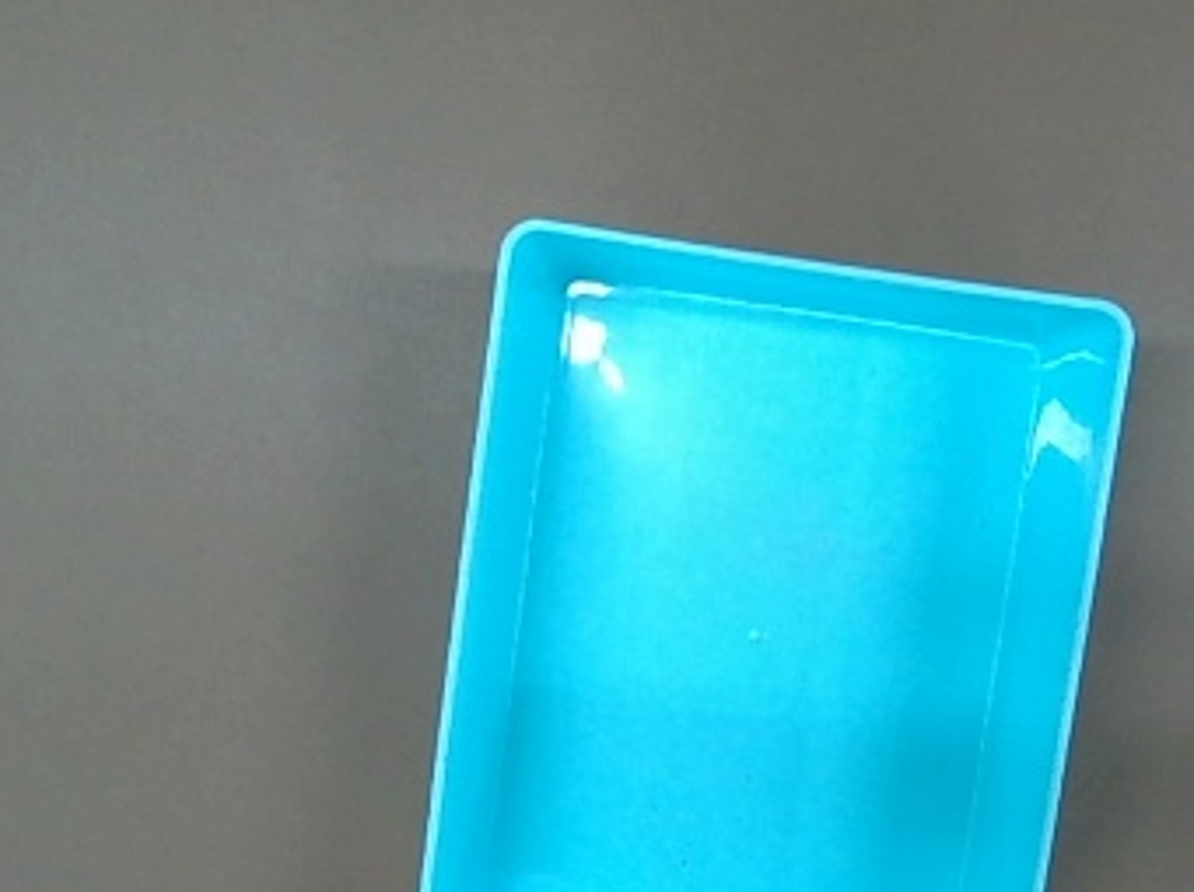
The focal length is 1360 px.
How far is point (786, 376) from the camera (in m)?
0.614
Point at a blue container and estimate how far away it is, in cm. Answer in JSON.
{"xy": [789, 505], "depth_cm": 61.9}
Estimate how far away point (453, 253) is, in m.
0.606
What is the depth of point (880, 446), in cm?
61.8
